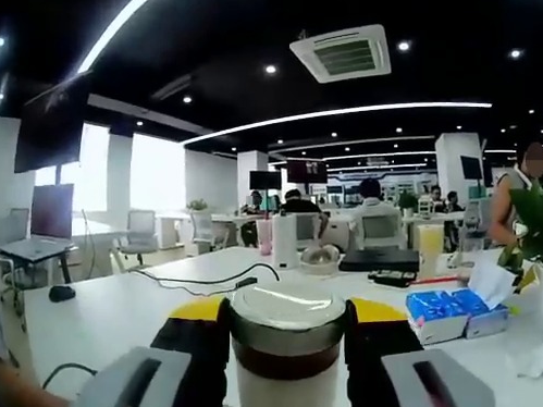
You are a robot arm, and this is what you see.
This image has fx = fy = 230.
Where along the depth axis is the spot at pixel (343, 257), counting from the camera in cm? 88.9
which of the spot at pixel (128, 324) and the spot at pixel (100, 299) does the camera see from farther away spot at pixel (100, 299)
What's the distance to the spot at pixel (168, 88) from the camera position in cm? 328.2
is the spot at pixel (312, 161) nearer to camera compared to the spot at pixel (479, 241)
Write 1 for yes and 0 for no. 0
